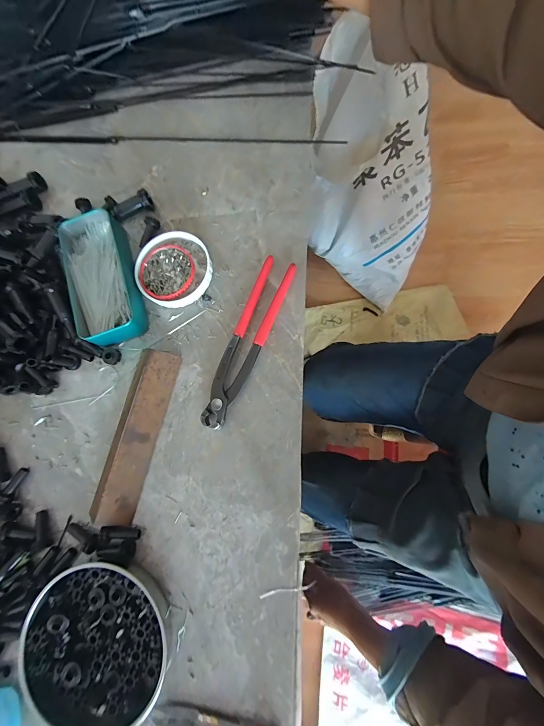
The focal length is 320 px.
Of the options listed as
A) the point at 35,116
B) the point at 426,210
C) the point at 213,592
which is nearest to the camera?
the point at 213,592

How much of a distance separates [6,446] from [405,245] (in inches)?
43.40

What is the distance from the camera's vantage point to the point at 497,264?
120.3cm

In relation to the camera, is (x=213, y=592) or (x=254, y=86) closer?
(x=213, y=592)

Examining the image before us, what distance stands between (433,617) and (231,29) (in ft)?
4.817

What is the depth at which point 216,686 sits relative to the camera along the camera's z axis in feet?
0.974

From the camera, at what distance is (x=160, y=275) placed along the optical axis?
376 millimetres

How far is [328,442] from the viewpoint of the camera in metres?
1.072

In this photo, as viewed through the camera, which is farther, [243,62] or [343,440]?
[343,440]

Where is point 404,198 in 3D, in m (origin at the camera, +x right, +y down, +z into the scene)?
(0.385, -0.476, 0.915)

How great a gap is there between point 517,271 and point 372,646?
1.305 meters

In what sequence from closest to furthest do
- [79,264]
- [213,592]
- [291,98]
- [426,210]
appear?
1. [213,592]
2. [79,264]
3. [291,98]
4. [426,210]

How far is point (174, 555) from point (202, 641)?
3.26 inches

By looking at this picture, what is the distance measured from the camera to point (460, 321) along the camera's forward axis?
1.119 metres

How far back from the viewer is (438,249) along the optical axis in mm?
1262

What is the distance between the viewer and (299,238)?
0.375 metres

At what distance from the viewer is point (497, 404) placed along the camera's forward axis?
23.5 cm

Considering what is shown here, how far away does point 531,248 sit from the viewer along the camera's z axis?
1155mm

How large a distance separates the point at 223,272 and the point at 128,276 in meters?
0.108

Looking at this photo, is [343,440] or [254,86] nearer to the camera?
[254,86]

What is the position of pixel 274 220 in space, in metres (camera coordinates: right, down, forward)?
(0.004, -0.172, 0.380)

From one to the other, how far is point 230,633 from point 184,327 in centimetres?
31.5

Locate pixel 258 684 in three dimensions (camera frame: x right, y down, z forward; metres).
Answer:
(-0.013, 0.299, 0.293)
